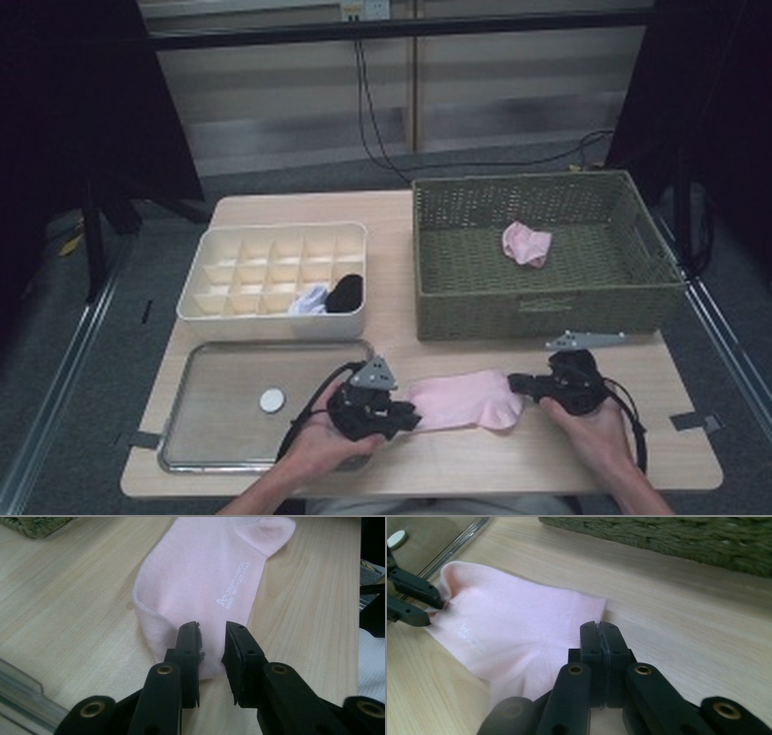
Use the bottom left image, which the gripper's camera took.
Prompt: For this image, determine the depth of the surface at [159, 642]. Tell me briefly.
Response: The camera is separated from the surface at [159, 642] by 9.3 centimeters.

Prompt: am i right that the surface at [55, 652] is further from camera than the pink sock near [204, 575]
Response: No.

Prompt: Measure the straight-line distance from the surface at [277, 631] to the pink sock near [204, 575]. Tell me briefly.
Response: The straight-line distance between the surface at [277, 631] and the pink sock near [204, 575] is 6.2 centimeters.

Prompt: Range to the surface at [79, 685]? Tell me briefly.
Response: From where the picture was taken, the surface at [79, 685] is about 9.6 centimeters away.

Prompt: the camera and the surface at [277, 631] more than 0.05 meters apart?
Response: Yes.

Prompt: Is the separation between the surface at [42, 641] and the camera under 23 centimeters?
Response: Yes.

